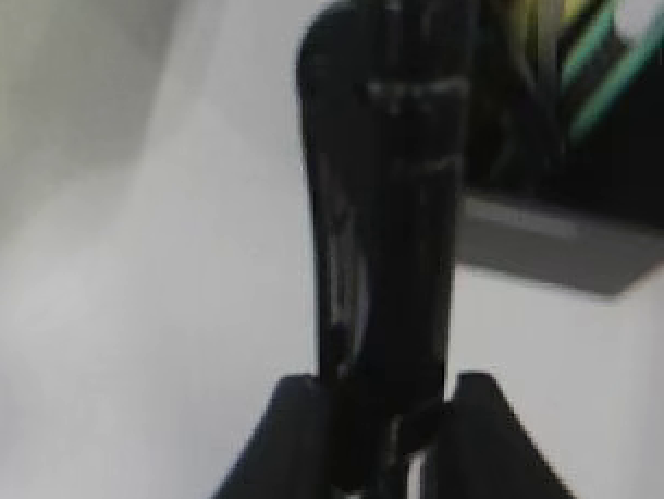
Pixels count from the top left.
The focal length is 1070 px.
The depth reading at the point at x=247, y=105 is 31.5cm.
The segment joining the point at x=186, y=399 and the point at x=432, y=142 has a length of 22.2cm.
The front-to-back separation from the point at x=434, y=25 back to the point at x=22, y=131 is 23.2cm.
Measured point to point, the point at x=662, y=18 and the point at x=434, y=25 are 14.8cm apart.
